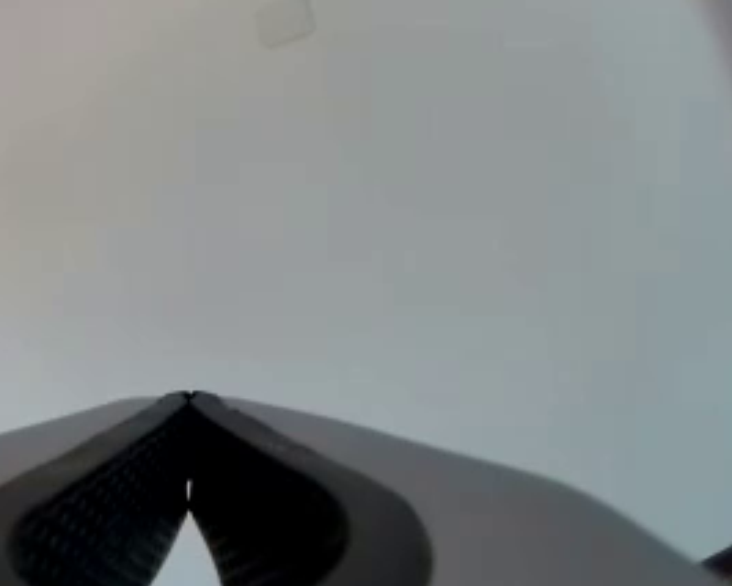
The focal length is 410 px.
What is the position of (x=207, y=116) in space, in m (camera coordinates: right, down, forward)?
(-0.277, -0.321, 0.679)

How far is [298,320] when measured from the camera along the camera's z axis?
2.507 feet

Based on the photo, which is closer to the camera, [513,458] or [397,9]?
[397,9]

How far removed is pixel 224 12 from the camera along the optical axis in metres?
0.638

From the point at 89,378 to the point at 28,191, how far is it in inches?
17.79

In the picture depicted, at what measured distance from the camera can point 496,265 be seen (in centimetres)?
75.8

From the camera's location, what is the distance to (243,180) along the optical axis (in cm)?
70.7

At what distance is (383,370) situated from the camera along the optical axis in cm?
78.9

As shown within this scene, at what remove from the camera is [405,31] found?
66.8cm

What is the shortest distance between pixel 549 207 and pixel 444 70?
0.293m

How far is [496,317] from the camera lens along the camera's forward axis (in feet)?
2.548

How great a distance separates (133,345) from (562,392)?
0.821 metres

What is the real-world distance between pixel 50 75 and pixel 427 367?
3.230 ft

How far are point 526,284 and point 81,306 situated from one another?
0.864 metres

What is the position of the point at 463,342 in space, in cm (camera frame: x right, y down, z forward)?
(17.0, 8.7, 78.4)

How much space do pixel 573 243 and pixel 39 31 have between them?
1.192 meters

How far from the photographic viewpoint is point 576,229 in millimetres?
752

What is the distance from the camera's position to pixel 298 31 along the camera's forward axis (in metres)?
0.656

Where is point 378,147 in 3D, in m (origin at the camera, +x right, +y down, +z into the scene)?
(0.030, -0.245, 0.707)

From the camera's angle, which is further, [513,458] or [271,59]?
[513,458]
